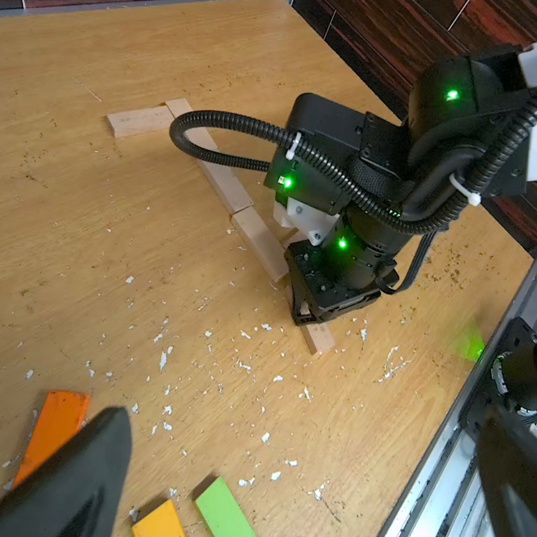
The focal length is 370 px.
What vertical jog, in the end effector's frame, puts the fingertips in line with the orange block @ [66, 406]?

Move 16.1 centimeters down.

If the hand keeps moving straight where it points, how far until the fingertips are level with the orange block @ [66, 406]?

12.8 centimeters forward.

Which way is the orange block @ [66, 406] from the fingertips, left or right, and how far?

It's 17.6 centimeters left.

